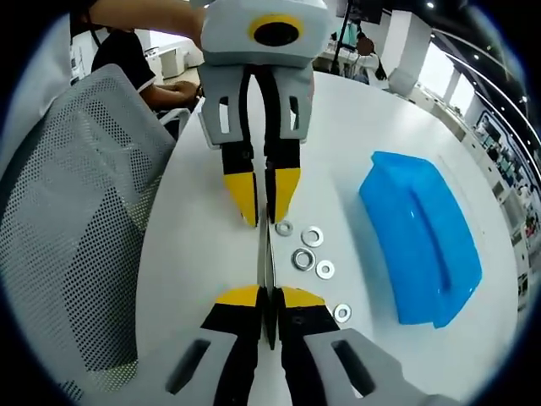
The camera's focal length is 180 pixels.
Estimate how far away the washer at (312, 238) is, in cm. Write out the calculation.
Actual size: about 1.8 cm
Edge pixels: (307, 227), (317, 246)
Apparent size = sqrt((317 - 307)^2 + (246 - 227)^2) = 21 px
Distance from the camera = focal length * actual size / apparent size = 180 * 1.8 / 21 = 15.4 cm
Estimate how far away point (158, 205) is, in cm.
15.2
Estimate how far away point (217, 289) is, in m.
0.12
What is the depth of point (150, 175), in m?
0.18
